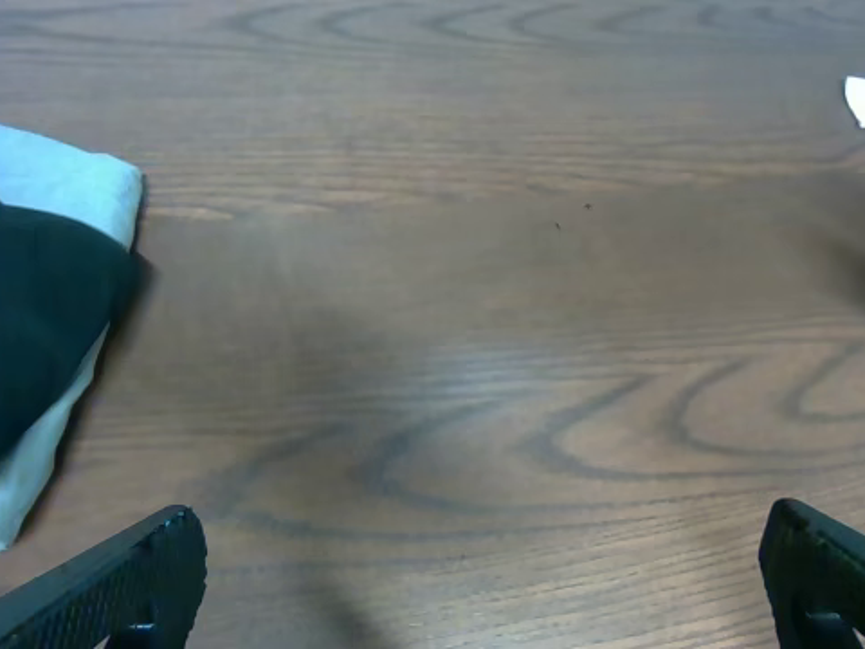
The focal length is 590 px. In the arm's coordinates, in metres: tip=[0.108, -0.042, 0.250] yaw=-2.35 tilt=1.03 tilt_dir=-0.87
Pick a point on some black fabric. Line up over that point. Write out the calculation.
Black fabric: pixel (11, 278)
Going straight down, the gripper lands at: (396, 643)
Offset right in the image: about -0.220 m
Offset up in the image: about 0.162 m
Image right, in the arm's axes = (cos(yaw), sin(yaw)) = (cos(-2.35), sin(-2.35)) = (-0.703, -0.711)
Image up, in the arm's axes = (-sin(yaw), cos(yaw)) = (0.711, -0.703)
Move = offset right * image right + offset up * image up = -0.220 * (-0.703, -0.711) + 0.162 * (0.711, -0.703) = (0.270, 0.043) m
New position = tip + move = (0.108, -0.042) + (0.270, 0.043) = (0.378, 0.001) m
Length of the move = sqrt(0.270^2 + 0.043^2) = 0.273 m
Lined up before moving (within 0.02 m)? 0.273 >= 0.02, so no
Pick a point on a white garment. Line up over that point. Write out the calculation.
White garment: pixel (56, 179)
Going straight down, the gripper lands at: (396, 643)
Offset right in the image: about -0.242 m
Offset up in the image: about 0.257 m
Image right, in the arm's axes = (cos(yaw), sin(yaw)) = (cos(-2.35), sin(-2.35)) = (-0.703, -0.711)
Image up, in the arm's axes = (-sin(yaw), cos(yaw)) = (0.711, -0.703)
Move = offset right * image right + offset up * image up = -0.242 * (-0.703, -0.711) + 0.257 * (0.711, -0.703) = (0.353, -0.009) m
New position = tip + move = (0.108, -0.042) + (0.353, -0.009) = (0.461, -0.051) m
Length of the move = sqrt(0.353^2 + (-0.009)^2) = 0.353 m
Lined up before moving (within 0.02 m)? 0.353 >= 0.02, so no
